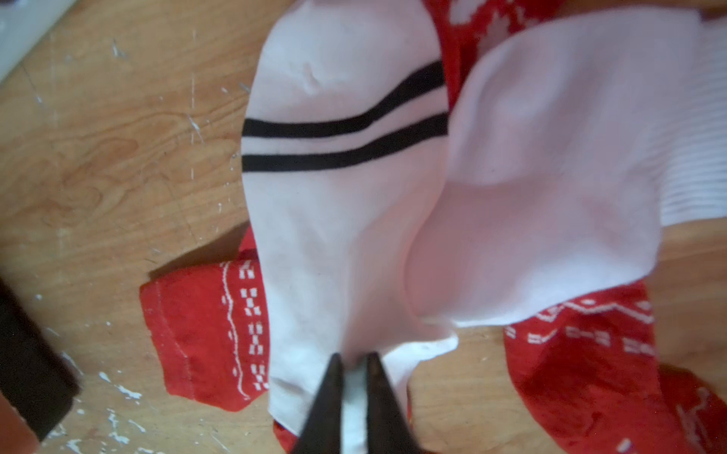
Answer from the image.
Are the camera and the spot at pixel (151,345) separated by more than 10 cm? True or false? True
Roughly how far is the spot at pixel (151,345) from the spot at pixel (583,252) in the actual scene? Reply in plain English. I get 23.8 cm.
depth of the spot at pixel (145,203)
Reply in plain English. Roughly 13.6 cm.
